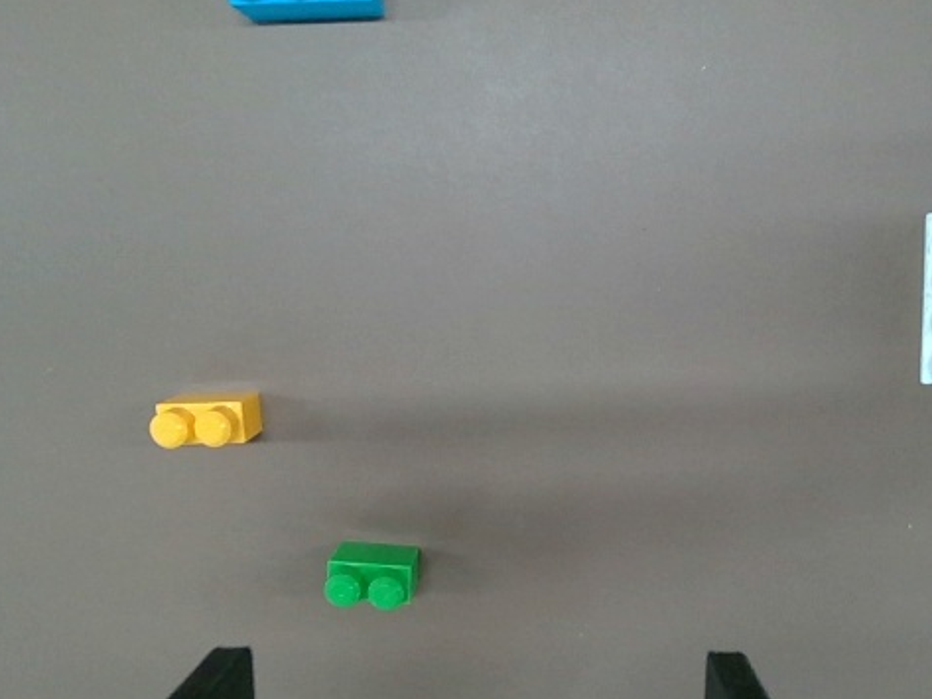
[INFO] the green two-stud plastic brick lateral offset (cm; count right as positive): -10.4
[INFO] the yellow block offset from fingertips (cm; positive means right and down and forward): -21.4, +0.0, +37.2
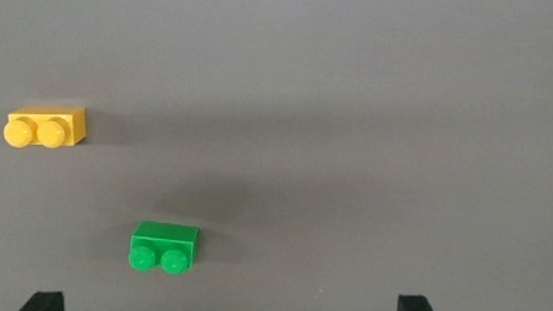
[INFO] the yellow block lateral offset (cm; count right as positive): -21.2
